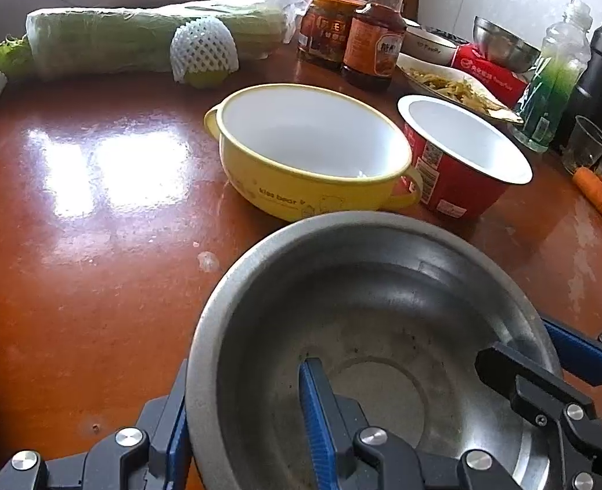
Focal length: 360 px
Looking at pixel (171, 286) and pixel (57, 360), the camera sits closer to pixel (57, 360).
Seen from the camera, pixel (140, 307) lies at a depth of 5.9 inches.
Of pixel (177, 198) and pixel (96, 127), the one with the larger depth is pixel (96, 127).
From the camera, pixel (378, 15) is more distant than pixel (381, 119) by 4.1 inches.
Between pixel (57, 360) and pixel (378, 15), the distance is 16.3 inches.
